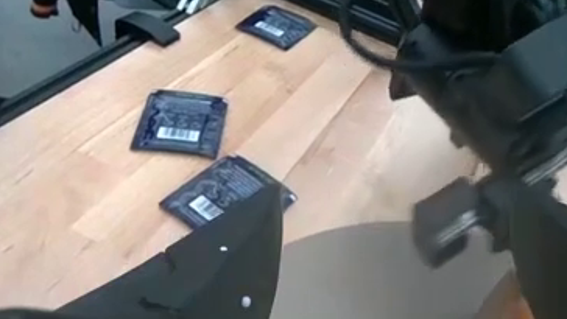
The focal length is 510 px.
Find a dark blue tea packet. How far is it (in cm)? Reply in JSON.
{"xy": [183, 119], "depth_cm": 41.4}
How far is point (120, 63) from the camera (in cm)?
45.8
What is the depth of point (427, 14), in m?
0.319
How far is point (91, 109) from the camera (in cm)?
40.4
